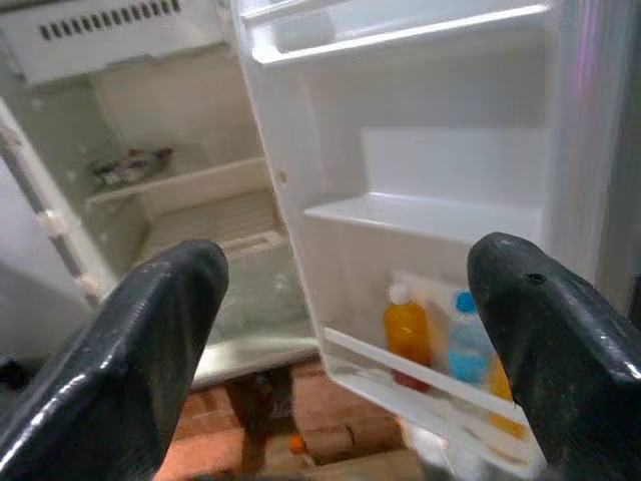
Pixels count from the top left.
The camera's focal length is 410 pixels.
1. Distance from the point at (257, 50) to the point at (175, 211)? (in millimeters)
602 mm
2. Find an orange bottle and give the pixel.
(406, 330)
3. Does the camera see the point at (412, 288) from a shorter distance than the point at (388, 218)? Answer yes or no.
no
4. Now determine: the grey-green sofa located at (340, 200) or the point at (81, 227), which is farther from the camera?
I can't tell, because I don't see any grey-green sofa.
